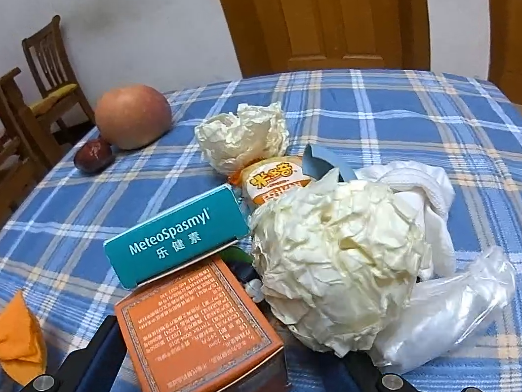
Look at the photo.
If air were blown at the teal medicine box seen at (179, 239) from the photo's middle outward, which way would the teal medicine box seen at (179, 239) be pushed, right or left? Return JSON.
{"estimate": "left"}
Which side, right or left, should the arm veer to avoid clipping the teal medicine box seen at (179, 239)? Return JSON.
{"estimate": "right"}
